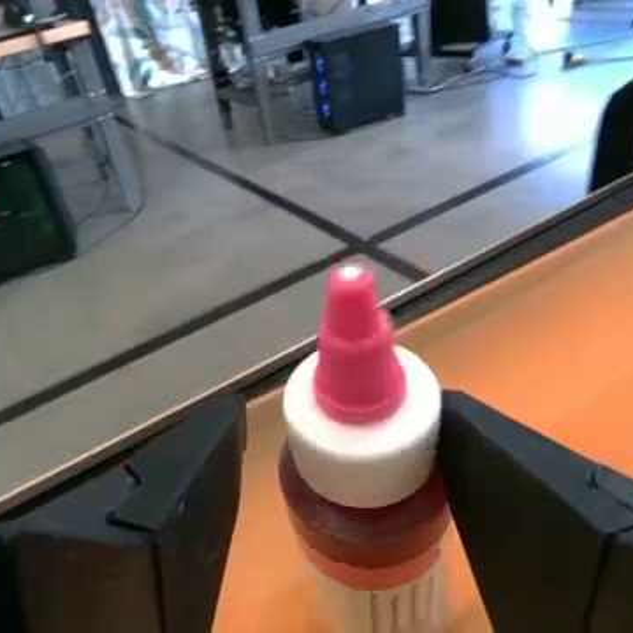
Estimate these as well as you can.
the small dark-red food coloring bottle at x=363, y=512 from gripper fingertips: 0.7 in
